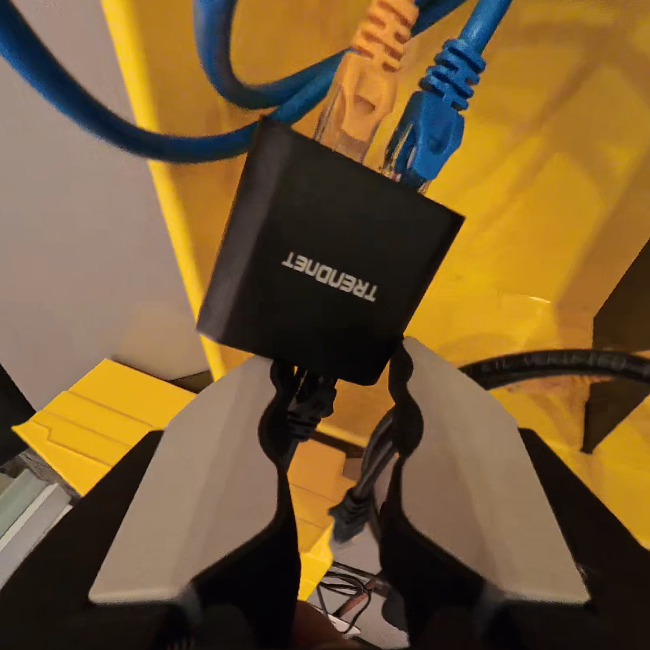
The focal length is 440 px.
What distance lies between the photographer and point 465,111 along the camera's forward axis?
0.565 ft

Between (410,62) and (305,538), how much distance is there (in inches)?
12.09

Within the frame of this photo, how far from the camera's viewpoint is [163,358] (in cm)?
40.8

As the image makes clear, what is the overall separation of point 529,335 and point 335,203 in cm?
13.7

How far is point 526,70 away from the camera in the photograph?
15.7cm

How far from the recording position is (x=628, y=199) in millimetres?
170

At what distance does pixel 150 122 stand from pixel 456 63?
0.068m

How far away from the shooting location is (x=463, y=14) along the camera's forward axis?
0.153 meters

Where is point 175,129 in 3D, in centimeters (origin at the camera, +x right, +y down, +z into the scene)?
(-3.5, -4.5, 11.3)

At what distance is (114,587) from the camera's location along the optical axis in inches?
2.32

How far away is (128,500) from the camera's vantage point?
7.3cm

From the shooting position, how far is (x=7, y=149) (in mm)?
292

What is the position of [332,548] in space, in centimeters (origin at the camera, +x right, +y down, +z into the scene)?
(1.3, 33.2, 60.2)

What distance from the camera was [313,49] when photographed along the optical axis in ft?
0.525

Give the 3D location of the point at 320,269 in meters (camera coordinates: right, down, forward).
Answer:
(-0.001, -0.012, 0.105)
